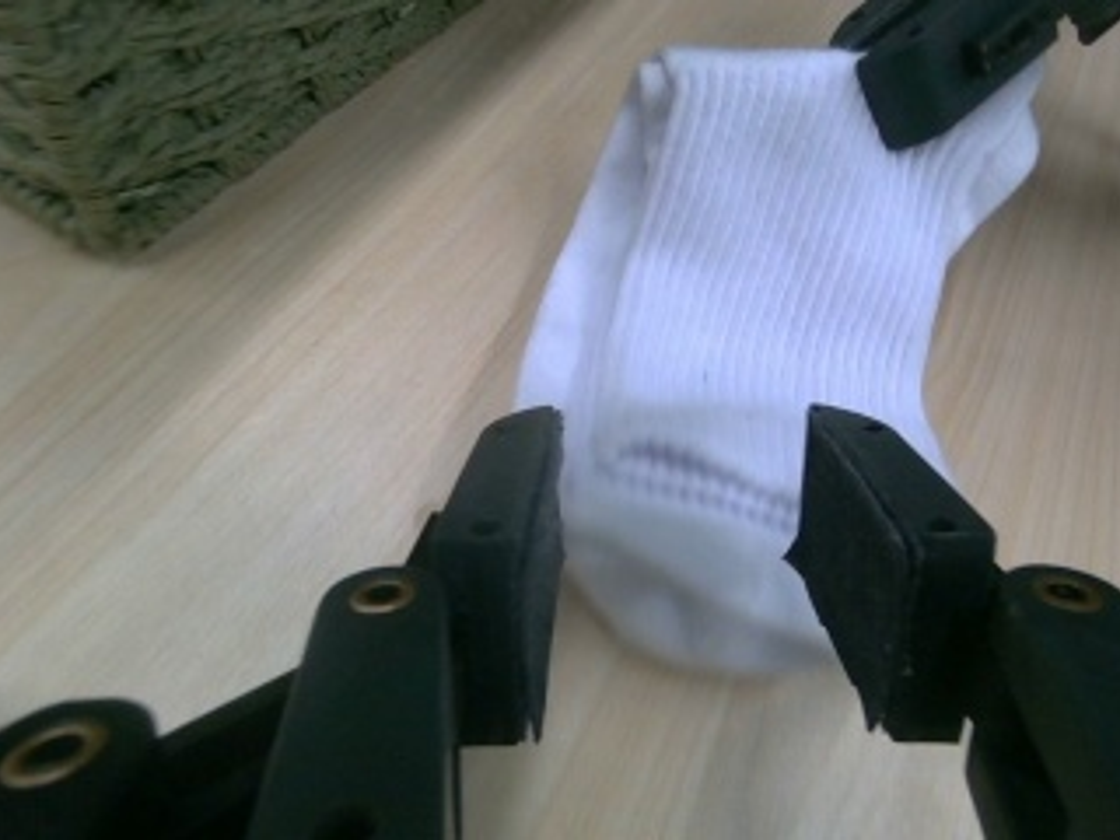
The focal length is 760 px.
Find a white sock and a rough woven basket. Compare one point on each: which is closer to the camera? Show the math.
White sock: at (740, 306), depth ≈ 15.1 cm
Rough woven basket: at (106, 106), depth ≈ 12.2 cm
Depths: 12.2 < 15.1
Closer to the camera: rough woven basket
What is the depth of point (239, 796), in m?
0.061
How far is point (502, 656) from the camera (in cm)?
7.3
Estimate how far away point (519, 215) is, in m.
0.182
